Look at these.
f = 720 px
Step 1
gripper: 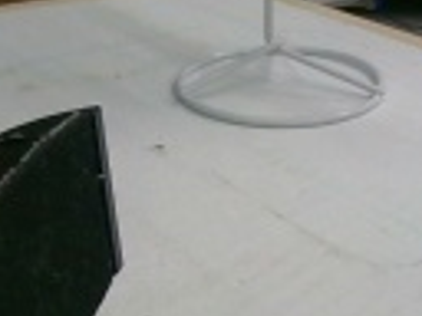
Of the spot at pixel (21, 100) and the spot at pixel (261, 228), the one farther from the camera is the spot at pixel (21, 100).
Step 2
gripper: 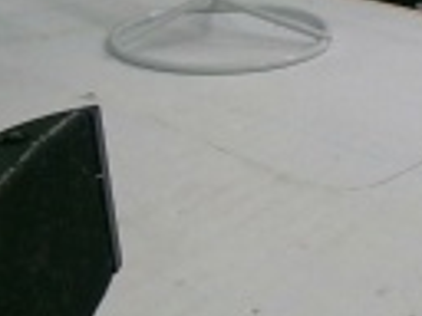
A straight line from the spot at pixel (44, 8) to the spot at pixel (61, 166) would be 486 mm long.
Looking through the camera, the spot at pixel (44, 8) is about 545 mm away.
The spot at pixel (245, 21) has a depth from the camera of 492 mm.
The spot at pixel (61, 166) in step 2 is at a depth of 82 mm.
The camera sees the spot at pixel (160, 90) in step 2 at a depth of 381 mm.
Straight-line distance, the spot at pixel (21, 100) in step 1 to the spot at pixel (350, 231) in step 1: 243 mm.
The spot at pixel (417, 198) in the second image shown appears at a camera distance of 262 mm.
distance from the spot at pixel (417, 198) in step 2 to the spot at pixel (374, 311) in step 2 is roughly 69 mm
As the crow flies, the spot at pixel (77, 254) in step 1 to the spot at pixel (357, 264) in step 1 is 225 mm.
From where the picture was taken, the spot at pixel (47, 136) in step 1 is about 80 mm away.
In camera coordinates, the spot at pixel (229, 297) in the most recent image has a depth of 220 mm.
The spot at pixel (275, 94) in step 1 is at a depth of 468 mm.
